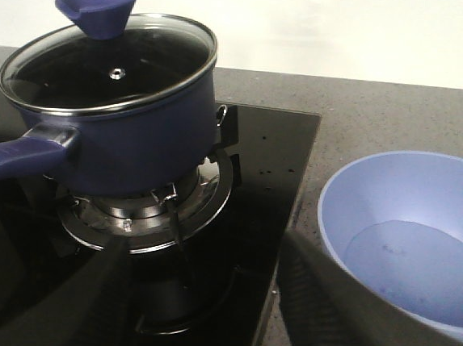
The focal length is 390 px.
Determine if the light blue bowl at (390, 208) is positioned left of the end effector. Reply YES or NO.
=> NO
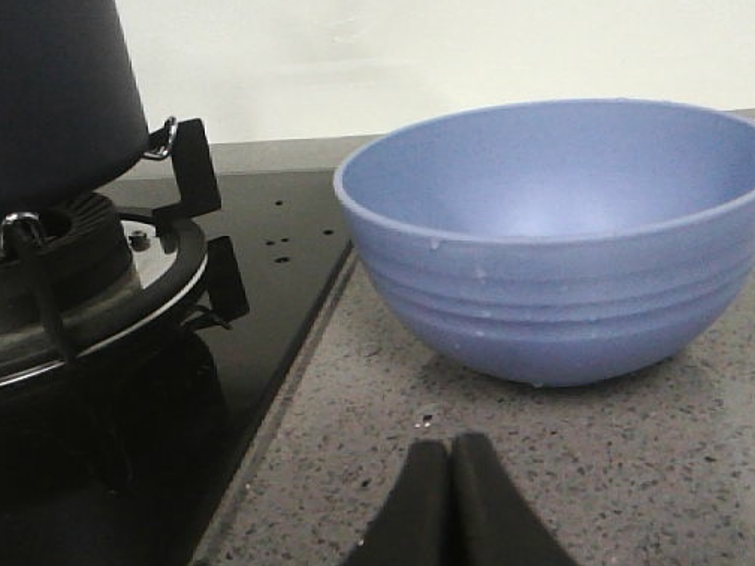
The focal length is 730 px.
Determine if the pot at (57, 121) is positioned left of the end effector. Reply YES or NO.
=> YES
